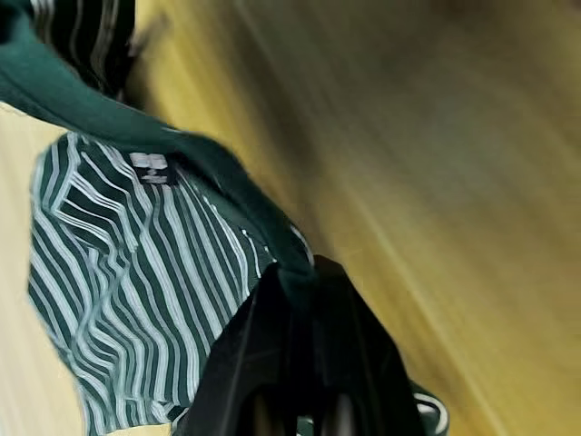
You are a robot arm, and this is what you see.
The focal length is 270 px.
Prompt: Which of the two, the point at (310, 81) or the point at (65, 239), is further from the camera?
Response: the point at (65, 239)

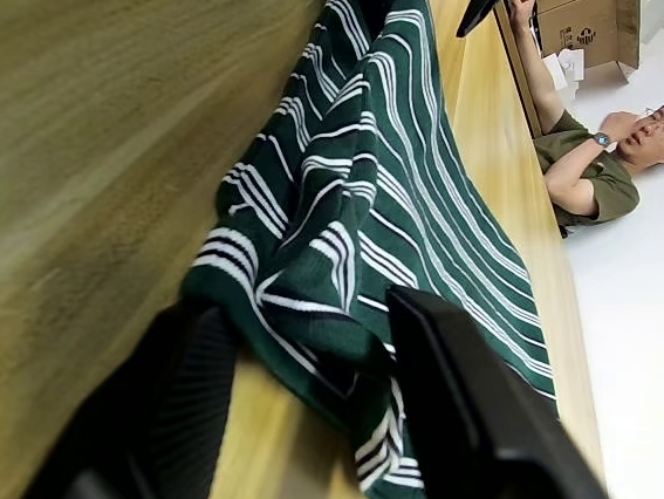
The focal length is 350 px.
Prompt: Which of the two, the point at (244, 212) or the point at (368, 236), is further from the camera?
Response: the point at (368, 236)

